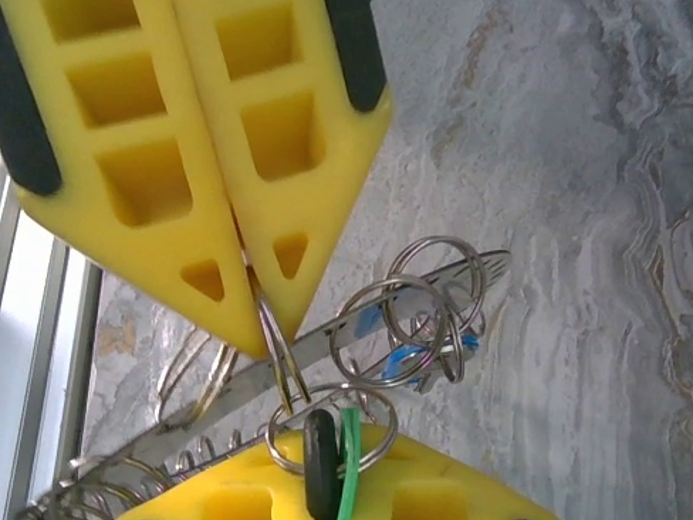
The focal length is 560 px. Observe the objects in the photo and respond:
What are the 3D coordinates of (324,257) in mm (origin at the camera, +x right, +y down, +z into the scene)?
(-3, 0, 78)

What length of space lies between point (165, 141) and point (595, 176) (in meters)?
0.256

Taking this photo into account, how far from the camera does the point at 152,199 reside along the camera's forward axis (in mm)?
80

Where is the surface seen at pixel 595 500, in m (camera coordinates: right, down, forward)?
(0.097, 0.094, 0.220)

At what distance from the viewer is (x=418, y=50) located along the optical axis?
1.024 feet

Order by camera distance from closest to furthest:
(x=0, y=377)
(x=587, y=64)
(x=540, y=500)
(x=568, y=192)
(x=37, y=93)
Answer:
(x=37, y=93)
(x=540, y=500)
(x=0, y=377)
(x=568, y=192)
(x=587, y=64)

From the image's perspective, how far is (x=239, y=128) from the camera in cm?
7.1

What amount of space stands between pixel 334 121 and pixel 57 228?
0.038 m

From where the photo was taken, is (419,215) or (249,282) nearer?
(249,282)

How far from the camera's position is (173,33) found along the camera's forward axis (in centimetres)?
6.7

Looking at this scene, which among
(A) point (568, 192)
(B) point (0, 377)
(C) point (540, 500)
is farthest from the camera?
(A) point (568, 192)

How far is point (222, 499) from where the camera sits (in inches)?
2.81

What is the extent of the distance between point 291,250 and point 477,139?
0.758 ft

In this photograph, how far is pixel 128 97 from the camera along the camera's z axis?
0.073 meters

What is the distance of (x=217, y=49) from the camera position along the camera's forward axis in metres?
0.069

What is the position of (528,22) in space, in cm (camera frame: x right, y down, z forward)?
(10.5, -13.7, 31.9)

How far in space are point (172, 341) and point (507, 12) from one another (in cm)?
26.1

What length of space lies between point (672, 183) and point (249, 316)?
0.268 meters

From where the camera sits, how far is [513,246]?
263mm

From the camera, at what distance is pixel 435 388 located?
23.8 centimetres

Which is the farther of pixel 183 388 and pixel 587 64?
pixel 587 64

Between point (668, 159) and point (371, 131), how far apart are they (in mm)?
261
